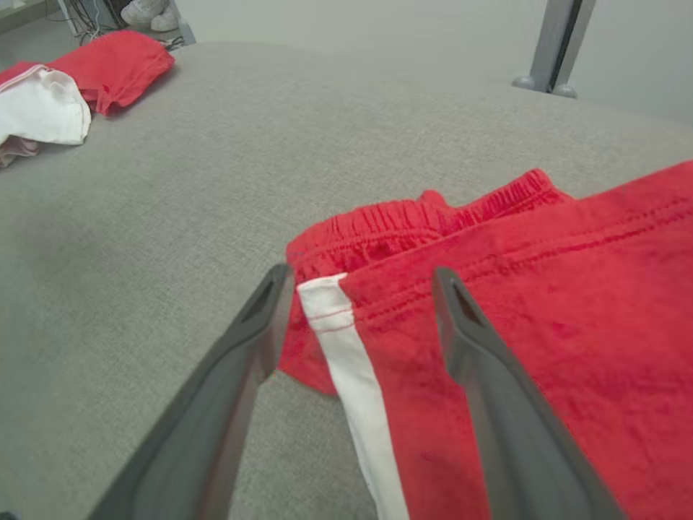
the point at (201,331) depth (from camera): 20.4 cm
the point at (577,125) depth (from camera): 29.1 cm
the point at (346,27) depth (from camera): 74.1 cm
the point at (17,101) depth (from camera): 37.1 cm
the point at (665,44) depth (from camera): 45.0 cm
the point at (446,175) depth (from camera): 25.6 cm
